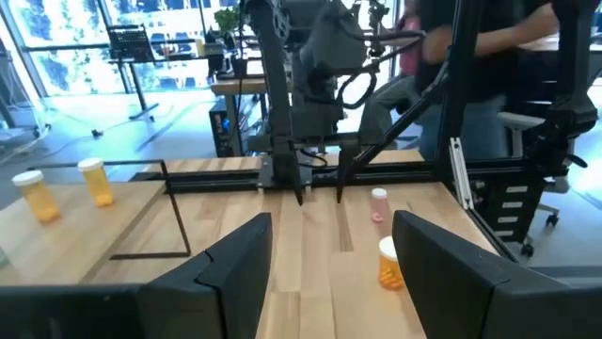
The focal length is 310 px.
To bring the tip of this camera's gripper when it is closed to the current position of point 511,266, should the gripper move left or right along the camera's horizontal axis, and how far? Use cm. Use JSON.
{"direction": "right", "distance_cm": 3.5}

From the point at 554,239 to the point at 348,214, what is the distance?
180.6 cm

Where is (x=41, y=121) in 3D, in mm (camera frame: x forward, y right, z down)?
(3705, -3224, -637)

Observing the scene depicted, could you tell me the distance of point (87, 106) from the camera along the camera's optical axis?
430.5 cm

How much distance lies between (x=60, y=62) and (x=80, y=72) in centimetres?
25.5

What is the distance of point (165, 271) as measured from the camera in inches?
19.60

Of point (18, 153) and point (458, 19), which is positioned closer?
point (458, 19)

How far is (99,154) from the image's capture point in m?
2.953

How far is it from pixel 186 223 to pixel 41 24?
4925 millimetres

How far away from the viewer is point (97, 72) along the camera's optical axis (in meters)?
4.145

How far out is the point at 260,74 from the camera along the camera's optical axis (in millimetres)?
1984

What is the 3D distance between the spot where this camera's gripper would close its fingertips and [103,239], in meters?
0.336

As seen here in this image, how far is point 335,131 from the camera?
37.6 centimetres

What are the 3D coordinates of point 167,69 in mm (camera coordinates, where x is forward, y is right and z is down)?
(4139, -1860, -1415)

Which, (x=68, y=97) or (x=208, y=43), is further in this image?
(x=68, y=97)

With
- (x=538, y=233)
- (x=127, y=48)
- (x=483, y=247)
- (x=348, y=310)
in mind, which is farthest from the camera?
(x=127, y=48)

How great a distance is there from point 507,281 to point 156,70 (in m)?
4.780

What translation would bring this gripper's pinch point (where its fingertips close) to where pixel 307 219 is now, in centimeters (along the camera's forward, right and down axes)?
(49.5, -0.4, 7.4)

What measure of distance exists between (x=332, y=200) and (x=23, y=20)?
5.191 m

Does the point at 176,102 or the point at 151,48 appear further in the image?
the point at 176,102

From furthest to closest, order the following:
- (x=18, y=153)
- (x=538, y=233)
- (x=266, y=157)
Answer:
(x=18, y=153) > (x=538, y=233) > (x=266, y=157)

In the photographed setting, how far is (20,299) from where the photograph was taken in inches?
1.41

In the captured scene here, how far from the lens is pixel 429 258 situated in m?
0.080

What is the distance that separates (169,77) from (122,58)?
1.967ft

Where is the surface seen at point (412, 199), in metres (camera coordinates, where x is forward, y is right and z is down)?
(0.649, 0.232, 0.056)

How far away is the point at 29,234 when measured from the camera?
35.5cm

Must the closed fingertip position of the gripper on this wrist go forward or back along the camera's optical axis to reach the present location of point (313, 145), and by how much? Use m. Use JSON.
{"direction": "forward", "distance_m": 0.296}
